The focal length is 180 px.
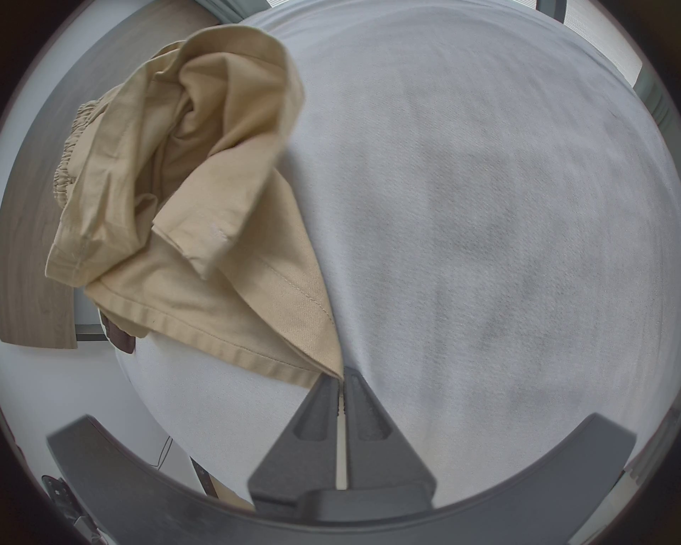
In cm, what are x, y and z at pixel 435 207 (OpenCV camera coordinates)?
(4.2, -2.9, 7.3)

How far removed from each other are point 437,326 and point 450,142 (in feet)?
0.293

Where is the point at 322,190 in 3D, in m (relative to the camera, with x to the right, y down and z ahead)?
(-0.009, -0.042, 0.090)

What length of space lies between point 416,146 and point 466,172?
1.09 inches

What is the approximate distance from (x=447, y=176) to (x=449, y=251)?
35 millimetres

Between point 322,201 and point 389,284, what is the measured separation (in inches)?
2.07

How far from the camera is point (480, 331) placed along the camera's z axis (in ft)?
0.218

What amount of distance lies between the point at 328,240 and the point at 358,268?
0.067 feet

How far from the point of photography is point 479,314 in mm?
67

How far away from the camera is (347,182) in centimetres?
8.6

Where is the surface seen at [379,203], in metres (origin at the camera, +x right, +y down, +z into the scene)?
(0.018, -0.032, 0.081)

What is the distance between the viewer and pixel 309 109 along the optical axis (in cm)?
9.9

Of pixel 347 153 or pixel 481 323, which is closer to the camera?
pixel 481 323

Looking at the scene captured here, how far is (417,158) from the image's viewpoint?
76mm

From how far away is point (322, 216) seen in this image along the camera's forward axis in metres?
0.091

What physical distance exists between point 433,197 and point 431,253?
0.025 m

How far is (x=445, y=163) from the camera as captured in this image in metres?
0.071

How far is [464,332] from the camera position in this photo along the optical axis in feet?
0.226

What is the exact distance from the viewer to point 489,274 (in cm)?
6.6
